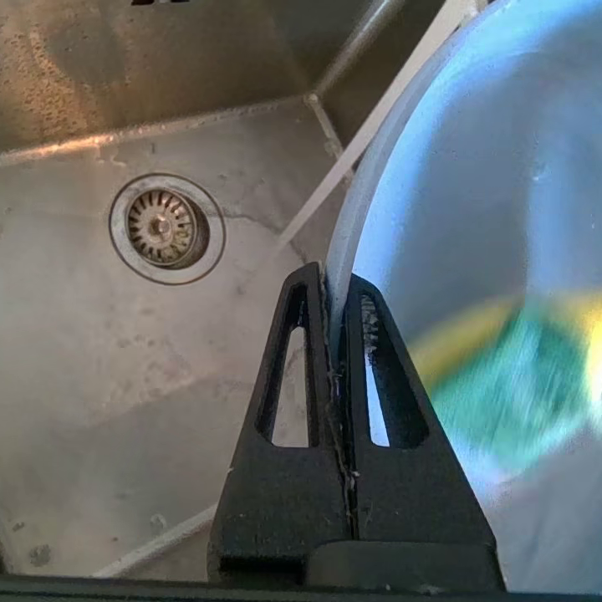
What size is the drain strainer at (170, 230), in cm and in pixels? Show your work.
Actual span ≈ 11.5 cm
Endpoints: (114, 202), (220, 255)
Span in the image = √((220 - 114)² + (255 - 202)²) = 119 px
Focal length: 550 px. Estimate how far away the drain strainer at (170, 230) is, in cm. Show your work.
Distance from the camera = focal length × actual span / span in the image = 550 × 11.5 / 119 = 53.2 cm
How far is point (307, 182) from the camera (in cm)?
62.9
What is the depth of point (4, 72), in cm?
40.6
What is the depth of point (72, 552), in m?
0.436
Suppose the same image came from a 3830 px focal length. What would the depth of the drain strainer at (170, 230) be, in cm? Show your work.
Distance from the camera = focal length × actual span / span in the image = 3830 × 11.5 / 119 = 370.1 cm
